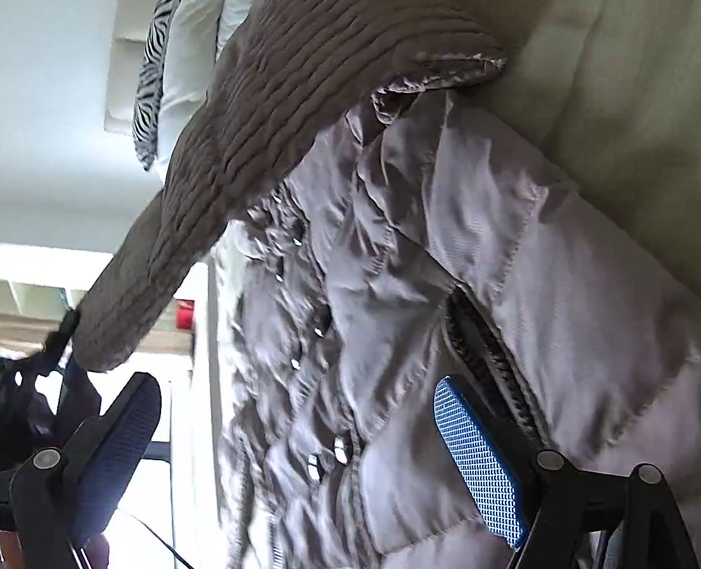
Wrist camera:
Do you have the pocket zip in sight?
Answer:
yes
